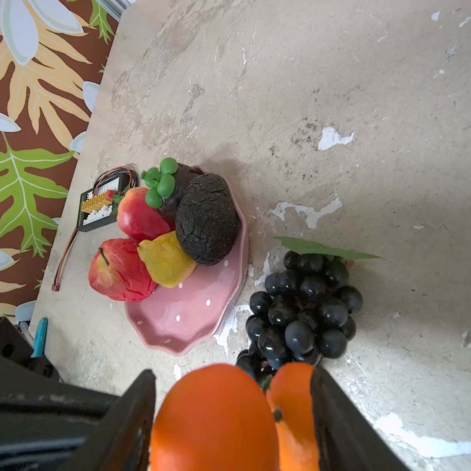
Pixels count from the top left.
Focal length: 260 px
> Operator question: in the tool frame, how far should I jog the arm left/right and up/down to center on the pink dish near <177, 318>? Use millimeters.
Left 60mm, then down 121mm
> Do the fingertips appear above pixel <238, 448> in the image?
Yes
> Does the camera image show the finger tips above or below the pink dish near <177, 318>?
Below
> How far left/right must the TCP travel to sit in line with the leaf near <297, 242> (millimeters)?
Right 54mm
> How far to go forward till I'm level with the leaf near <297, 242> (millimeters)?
127mm
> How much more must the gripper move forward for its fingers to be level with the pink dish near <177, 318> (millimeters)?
162mm
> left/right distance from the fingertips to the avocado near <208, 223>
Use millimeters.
Left 19mm
